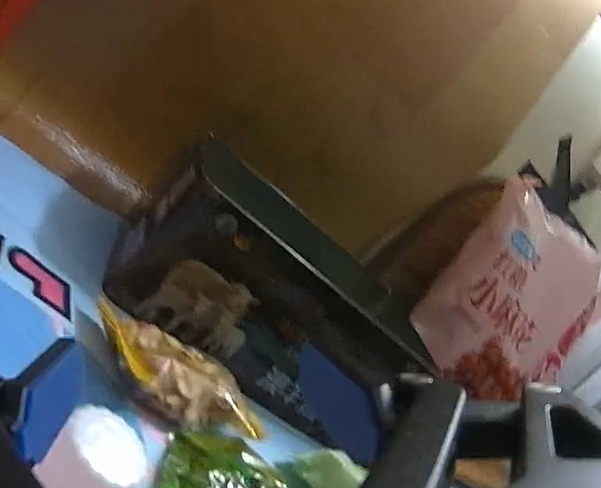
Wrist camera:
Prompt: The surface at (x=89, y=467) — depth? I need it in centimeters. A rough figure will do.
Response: 14 cm

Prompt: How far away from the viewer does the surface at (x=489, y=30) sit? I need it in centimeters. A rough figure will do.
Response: 42 cm

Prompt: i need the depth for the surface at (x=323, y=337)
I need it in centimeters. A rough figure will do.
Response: 33 cm

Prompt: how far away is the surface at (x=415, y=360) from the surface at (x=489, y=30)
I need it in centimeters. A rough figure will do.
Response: 26 cm

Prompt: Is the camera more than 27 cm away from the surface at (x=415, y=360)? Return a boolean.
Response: True

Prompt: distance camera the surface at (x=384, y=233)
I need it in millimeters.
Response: 527 mm

